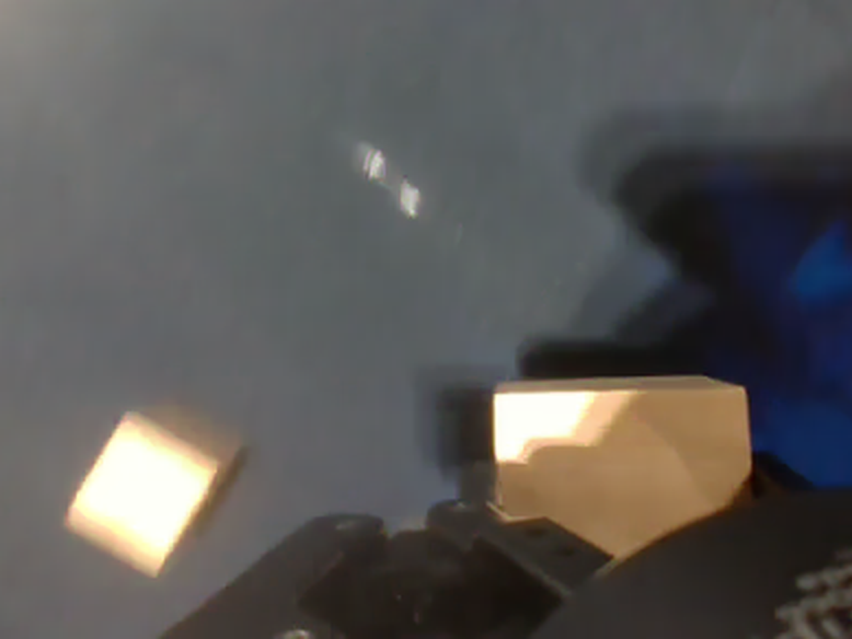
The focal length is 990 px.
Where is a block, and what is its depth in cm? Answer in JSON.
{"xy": [165, 462], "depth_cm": 35.8}
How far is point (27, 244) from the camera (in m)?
0.355
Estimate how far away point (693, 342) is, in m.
0.339
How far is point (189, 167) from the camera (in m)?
0.347
